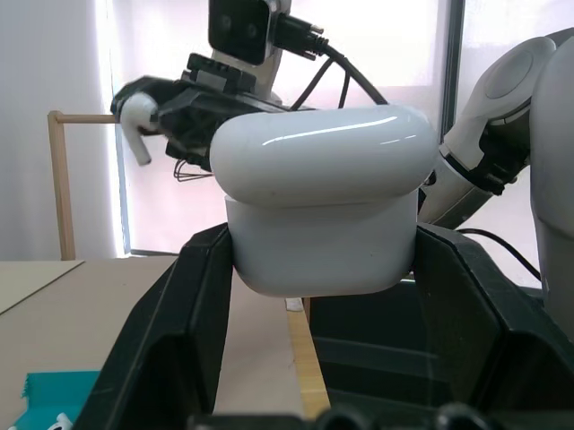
(1) Is point (x=195, y=318) farther from the camera than point (x=189, y=248), or is it the other way around?
[A] point (x=195, y=318)
[B] point (x=189, y=248)
Solution: B
(2) Which is nearer in depth, point (x=364, y=172) or point (x=204, y=62)?
[A] point (x=364, y=172)
[B] point (x=204, y=62)
Solution: A
(3) From this vantage point, how far off is point (x=189, y=256)?
[A] 2.6 cm
[B] 8.0 cm
[C] 4.6 cm
Solution: B
(4) What distance separates point (x=517, y=86) from the camera?
[A] 14.6 cm
[B] 25.4 cm
Solution: B
(5) Report the depth value at point (x=513, y=81).
[A] 25.6 cm
[B] 17.7 cm
[C] 12.2 cm
Solution: A
